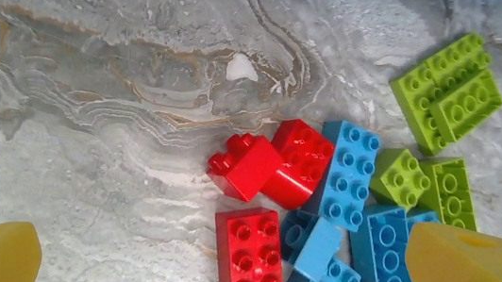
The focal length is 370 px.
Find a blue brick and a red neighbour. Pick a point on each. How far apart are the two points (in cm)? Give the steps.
Blue brick: at (309, 238), depth ≈ 20.3 cm
Red neighbour: at (248, 255), depth ≈ 19.9 cm
Offset across the image ≈ 3.5 cm
Depth offset = 20.3 - 19.9 = 0.4 cm
Total distance = sqrt(offset across the image^2 + depth offset^2) = sqrt(3.5^2 + 0.4^2) = 3.5 cm
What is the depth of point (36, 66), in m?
0.192
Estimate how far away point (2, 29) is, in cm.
18.8
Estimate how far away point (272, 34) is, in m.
0.243
